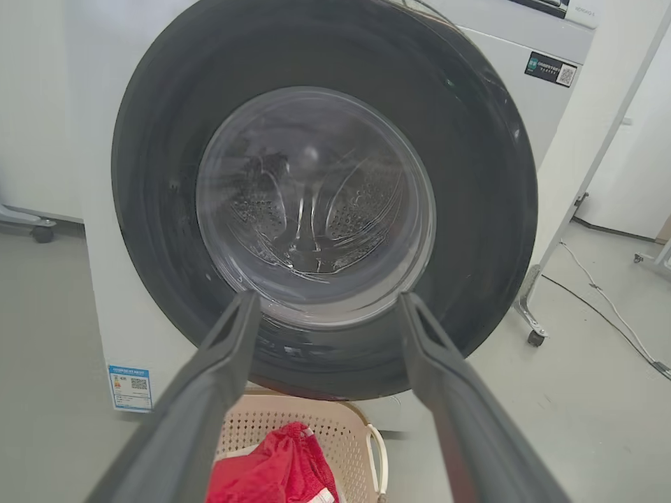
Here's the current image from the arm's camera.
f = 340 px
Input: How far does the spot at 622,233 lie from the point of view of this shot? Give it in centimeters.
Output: 308.8 cm.
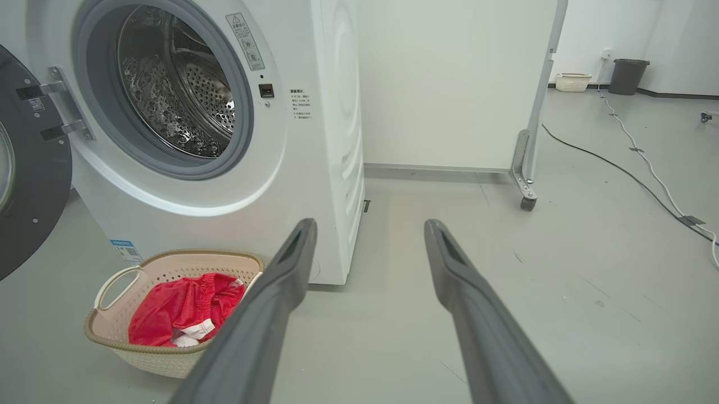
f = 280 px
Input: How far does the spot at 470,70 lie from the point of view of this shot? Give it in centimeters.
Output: 84.5 cm.
